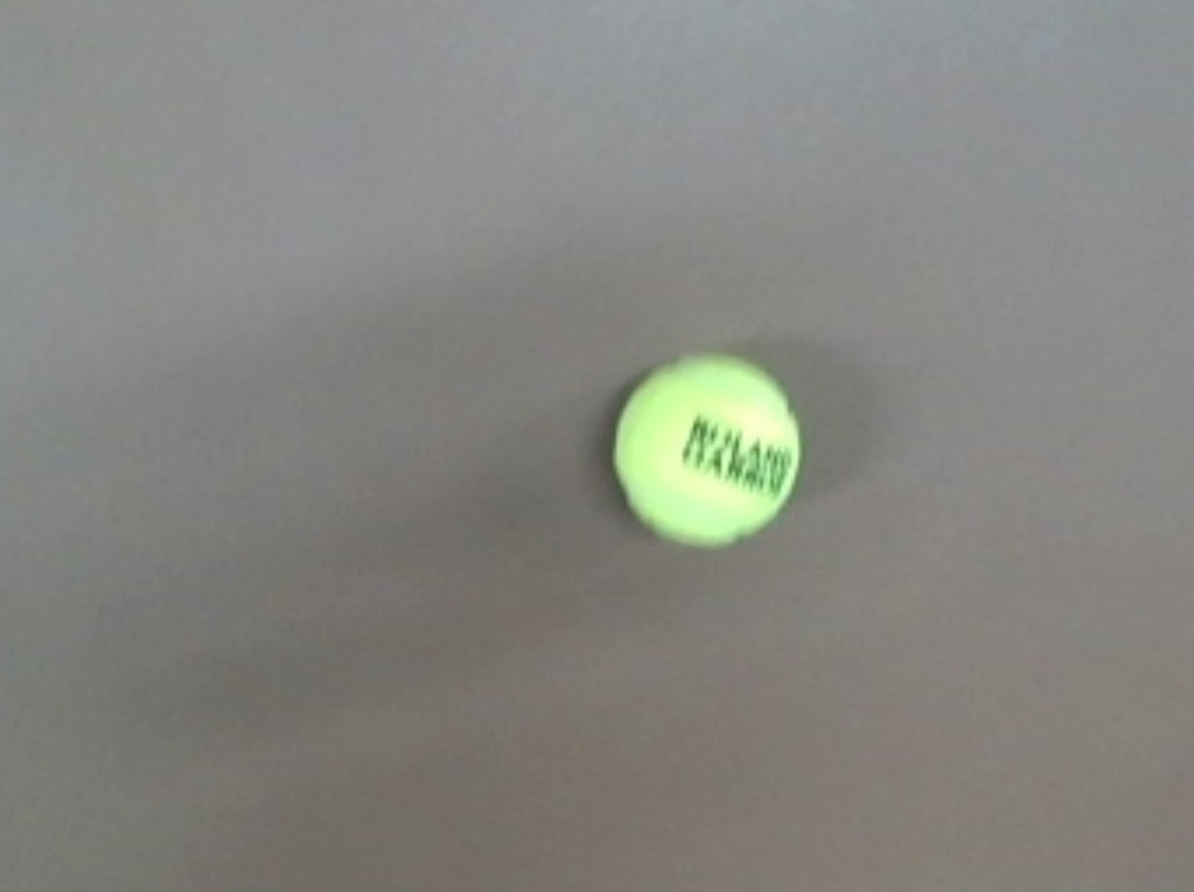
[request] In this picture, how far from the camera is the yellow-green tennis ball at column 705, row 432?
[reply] 0.487 m
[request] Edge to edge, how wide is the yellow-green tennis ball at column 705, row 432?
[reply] 0.067 m
